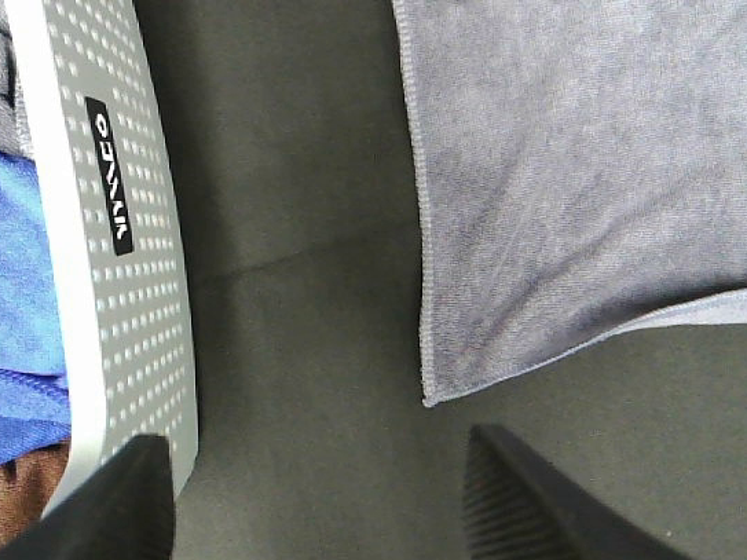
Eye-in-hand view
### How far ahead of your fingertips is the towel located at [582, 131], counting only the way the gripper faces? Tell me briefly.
Looks like 9.5 inches.

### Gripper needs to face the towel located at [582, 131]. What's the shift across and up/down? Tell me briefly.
About 5.4 inches to the right and 1.2 inches up.

